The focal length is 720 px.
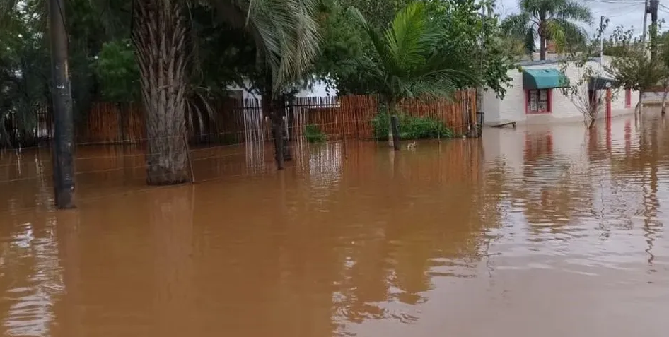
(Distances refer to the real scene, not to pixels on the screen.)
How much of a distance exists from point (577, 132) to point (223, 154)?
42.8ft

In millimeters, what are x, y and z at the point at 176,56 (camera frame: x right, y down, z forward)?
(-2751, -1957, 12698)

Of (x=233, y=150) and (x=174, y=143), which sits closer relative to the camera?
(x=174, y=143)

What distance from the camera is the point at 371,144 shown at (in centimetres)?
2130

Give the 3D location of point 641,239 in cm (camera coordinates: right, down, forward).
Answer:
(330, 77, 756)

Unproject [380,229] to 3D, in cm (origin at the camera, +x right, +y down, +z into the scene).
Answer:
(57, 74, 870)

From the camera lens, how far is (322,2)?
13.5 metres

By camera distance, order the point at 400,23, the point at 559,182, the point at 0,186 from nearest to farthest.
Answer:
the point at 559,182
the point at 0,186
the point at 400,23

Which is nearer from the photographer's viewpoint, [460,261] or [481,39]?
[460,261]

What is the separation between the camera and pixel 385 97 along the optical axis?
66.9 feet

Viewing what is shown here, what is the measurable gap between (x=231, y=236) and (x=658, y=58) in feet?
87.4

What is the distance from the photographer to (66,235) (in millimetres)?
9040

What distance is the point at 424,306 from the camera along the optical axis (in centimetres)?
565

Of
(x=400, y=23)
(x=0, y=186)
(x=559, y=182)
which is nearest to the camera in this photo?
(x=559, y=182)

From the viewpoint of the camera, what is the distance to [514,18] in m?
36.8

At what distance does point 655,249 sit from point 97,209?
770 cm

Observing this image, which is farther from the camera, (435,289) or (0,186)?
(0,186)

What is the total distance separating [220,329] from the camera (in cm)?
533

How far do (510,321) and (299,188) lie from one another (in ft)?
24.7

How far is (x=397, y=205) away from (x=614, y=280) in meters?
4.56

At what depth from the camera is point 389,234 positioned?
8441mm

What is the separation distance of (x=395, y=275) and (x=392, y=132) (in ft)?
41.6

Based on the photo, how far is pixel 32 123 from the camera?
23.8 metres
